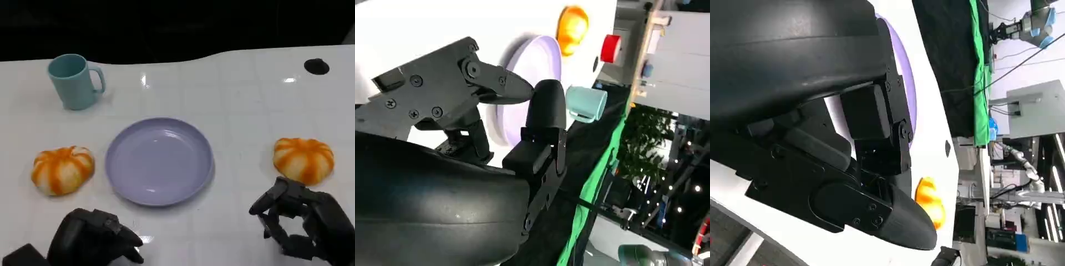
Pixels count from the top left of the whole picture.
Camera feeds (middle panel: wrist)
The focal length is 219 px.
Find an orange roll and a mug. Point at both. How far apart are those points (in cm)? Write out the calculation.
Orange roll: at (572, 27), depth ≈ 41.8 cm
Mug: at (586, 104), depth ≈ 55.9 cm
Gap across the image ≈ 14.4 cm
Depth gap = 55.9 - 41.8 = 14.1 cm
Total distance = √(gap across the image² + depth gap²) = √(14.4² + 14.1²) = 20.2 cm
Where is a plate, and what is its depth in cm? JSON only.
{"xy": [536, 64], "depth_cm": 38.4}
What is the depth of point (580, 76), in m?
0.66
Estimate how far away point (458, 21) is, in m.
0.22
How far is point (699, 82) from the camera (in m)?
2.04
